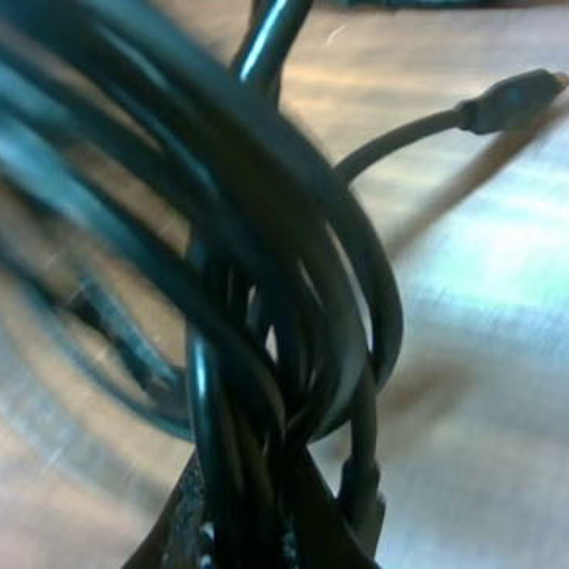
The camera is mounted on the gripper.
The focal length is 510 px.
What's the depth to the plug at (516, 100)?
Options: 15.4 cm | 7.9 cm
15.4 cm
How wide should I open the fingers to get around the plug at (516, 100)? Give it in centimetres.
1.5 cm.
